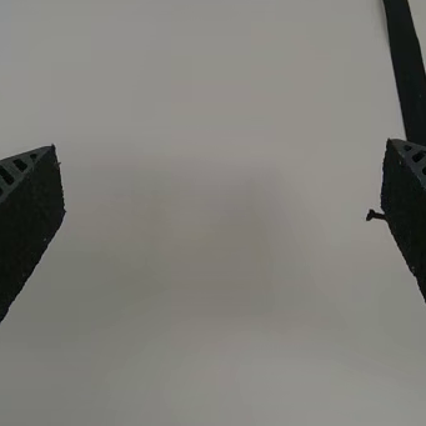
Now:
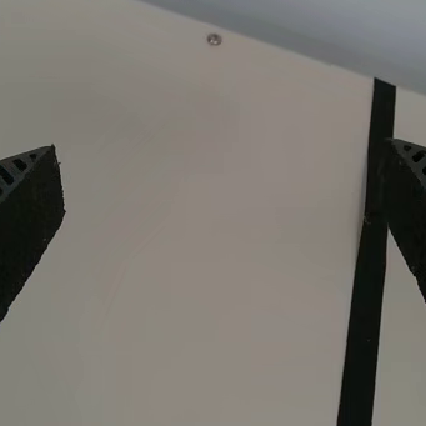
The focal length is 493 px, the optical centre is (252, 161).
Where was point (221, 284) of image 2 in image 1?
[267, 87]
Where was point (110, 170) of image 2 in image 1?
[144, 31]
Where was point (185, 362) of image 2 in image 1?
[250, 146]
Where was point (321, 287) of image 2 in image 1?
[362, 73]
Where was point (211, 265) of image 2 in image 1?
[254, 76]
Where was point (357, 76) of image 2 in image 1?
out of view
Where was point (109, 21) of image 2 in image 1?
out of view
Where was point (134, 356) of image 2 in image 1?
[202, 150]
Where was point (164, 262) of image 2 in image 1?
[210, 83]
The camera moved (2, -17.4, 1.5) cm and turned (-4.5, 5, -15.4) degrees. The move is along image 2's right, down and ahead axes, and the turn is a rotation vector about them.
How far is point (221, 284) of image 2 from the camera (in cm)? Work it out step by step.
In image 1: (267, 87)
Lens distortion: small
Corrected for the turn = (267, 87) rotated by (4.5, -5, 15.4) degrees = (249, 48)
Disparity in y = 48 - 284 = -236 px
Pixels from centre = 48 - 161 = -113 px
Depth = (focal length * move down - pixels from centre * move ahead) / disparity = (493 * (-17.4) - (-113) * 1.5) / (-236) = (-8578.2 - (-169.5)) / (-236) = -8408.7 / (-236) = 35.6 cm
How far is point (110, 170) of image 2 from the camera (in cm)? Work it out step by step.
In image 1: (144, 31)
Lens distortion: small
Corrected for the turn = (144, 31) rotated by (4.5, -5, 15.4) degrees = (141, -45)
Disparity in y = -45 - 170 = -215 px
Pixels from centre = -45 - 161 = -206 px
Depth = (focal length * move down - pixels from centre * move ahead) / disparity = (493 * (-17.4) - (-206) * 1.5) / (-215) = (-8578.2 - (-309)) / (-215) = -8269.2 / (-215) = 38.5 cm
